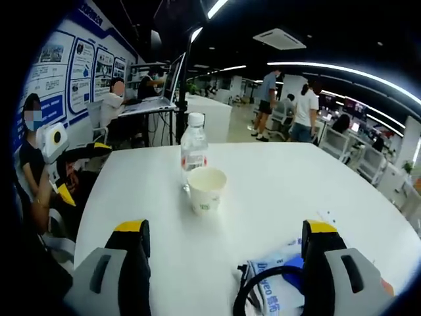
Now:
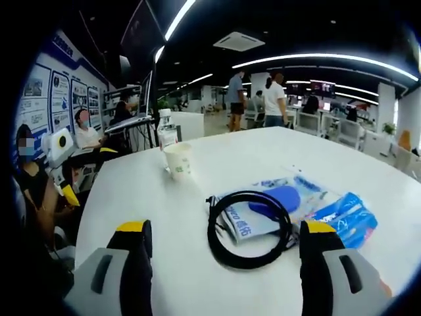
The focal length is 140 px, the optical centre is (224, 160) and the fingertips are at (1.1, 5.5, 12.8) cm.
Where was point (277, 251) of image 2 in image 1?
out of view
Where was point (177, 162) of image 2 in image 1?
[204, 198]
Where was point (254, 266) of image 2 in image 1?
out of view
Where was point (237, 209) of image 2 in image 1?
[271, 280]
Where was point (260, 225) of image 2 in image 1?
[288, 300]
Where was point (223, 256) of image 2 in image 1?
out of view
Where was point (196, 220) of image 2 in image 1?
[220, 281]
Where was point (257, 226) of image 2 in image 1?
[286, 302]
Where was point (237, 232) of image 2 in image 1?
[265, 308]
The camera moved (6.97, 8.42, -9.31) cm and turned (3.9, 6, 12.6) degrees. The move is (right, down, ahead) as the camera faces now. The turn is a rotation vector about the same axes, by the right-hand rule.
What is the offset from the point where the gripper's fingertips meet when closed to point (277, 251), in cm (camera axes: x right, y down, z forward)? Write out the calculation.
Same point in image 1: out of view, so can't triangulate
Estimated depth: about 15.3 cm
Right of the camera: about 7.5 cm
Down from the camera: about 12.6 cm
From the fingertips = (right, down, depth) - fingertips = (7.5, 12.6, 15.3) - (1.1, 5.5, 12.8) = (6.4, 7.1, 2.5) cm
Between the fingers? no
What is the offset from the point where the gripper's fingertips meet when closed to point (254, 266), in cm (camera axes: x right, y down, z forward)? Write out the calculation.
Same point in image 1: out of view, so can't triangulate
Estimated depth: about 14.0 cm
Right of the camera: about 3.9 cm
Down from the camera: about 13.8 cm
From the fingertips = (right, down, depth) - fingertips = (3.9, 13.8, 14.0) - (1.1, 5.5, 12.8) = (2.8, 8.3, 1.2) cm
Between the fingers? no
